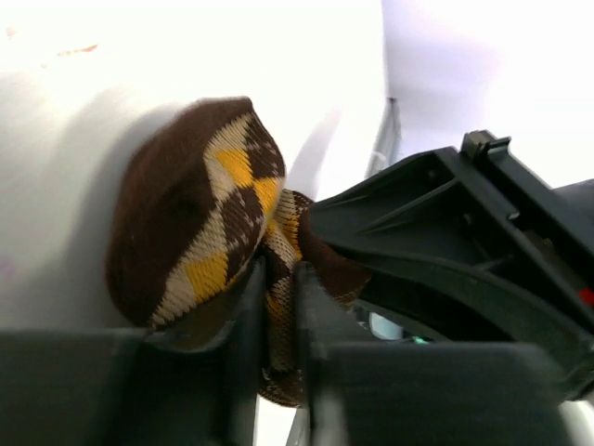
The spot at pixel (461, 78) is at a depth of 54.2 centimeters.
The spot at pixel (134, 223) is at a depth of 9.7 centimeters.
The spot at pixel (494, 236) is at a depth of 13.4 centimeters.
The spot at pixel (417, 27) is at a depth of 51.3 centimeters.
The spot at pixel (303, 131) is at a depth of 22.8 centimeters.
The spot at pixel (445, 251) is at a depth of 14.0 centimeters.
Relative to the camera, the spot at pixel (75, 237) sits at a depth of 9.0 centimeters.
